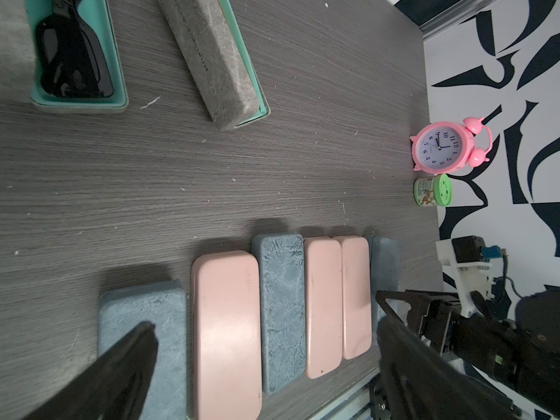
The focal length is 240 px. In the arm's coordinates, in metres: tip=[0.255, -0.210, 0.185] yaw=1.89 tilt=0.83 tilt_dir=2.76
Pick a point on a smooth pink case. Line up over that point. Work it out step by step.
Smooth pink case: pixel (226, 285)
Going straight down, the gripper lands at: (171, 282)
Gap right in the picture ≈ 0.051 m
Gap up in the picture ≈ -0.006 m
Picture right, in the arm's axes = (cos(yaw), sin(yaw)) = (cos(1.89), sin(1.89)) = (-0.314, 0.949)
Picture up, in the arm's axes = (-sin(yaw), cos(yaw)) = (-0.949, -0.314)
Move = gap right · picture right + gap up · picture up = 0.051 · (-0.314, 0.949) + (-0.006) · (-0.949, -0.314) = (-0.010, 0.050) m
Target = tip + move = (0.255, -0.210) + (-0.010, 0.050) = (0.245, -0.160) m
Length of the move = √((-0.010)² + 0.050²) = 0.051 m
Lined up before moving (within 0.02 m)? 0.051 ≥ 0.02, so no
